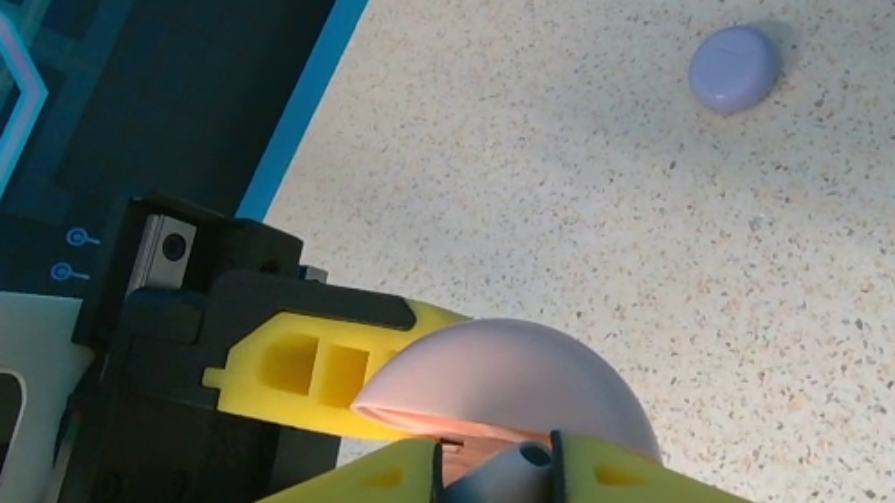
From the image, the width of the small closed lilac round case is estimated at 5 cm.
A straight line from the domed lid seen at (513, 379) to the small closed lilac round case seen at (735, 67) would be 32 cm long.
